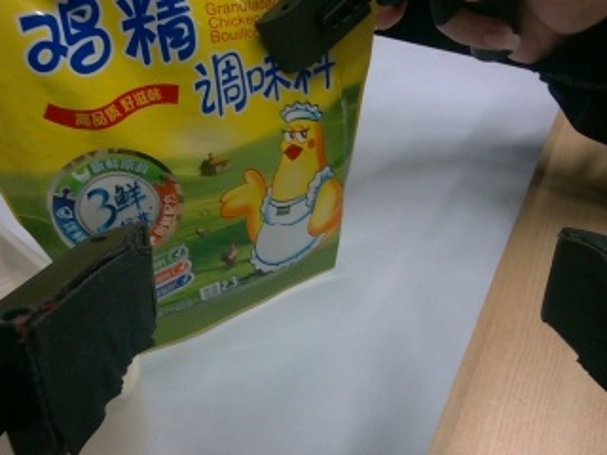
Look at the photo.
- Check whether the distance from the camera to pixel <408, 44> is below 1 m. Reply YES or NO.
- YES
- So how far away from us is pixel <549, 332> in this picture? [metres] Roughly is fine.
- ~0.23 m
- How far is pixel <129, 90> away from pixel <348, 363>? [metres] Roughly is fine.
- ~0.14 m
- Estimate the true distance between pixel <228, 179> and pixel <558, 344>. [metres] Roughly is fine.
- ~0.20 m
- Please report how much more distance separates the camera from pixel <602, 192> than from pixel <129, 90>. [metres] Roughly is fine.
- ~0.21 m
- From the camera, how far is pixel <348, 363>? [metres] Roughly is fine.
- ~0.19 m
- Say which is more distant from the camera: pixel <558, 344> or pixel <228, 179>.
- pixel <558, 344>
